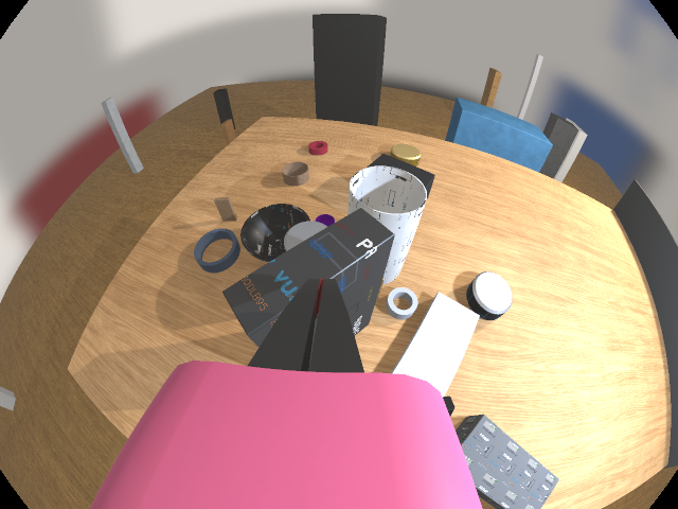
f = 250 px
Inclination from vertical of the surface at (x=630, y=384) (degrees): 90
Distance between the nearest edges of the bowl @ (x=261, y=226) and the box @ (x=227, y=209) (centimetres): 6.8
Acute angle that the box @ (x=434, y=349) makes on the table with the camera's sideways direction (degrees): 54
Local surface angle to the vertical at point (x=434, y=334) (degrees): 90
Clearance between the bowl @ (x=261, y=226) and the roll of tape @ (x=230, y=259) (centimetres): 2.4
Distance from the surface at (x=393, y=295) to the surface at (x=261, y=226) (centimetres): 27.8
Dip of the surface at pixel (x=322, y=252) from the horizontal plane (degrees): 0
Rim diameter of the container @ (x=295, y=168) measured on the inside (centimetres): 6.3
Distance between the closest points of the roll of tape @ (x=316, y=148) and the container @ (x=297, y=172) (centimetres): 8.6
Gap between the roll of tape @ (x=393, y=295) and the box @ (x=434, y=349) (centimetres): 1.8
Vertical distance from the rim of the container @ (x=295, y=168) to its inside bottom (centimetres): 2.7
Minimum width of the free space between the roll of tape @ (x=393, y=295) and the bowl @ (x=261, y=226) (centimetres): 16.0
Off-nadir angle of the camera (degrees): 37
